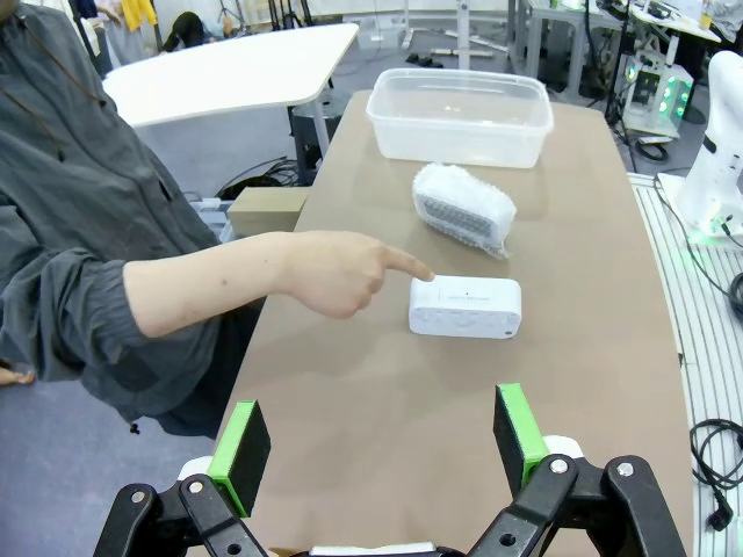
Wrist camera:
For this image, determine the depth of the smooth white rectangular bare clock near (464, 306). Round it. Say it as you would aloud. Forty-eight centimetres.
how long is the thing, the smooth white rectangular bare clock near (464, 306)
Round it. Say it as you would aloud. Thirteen centimetres.
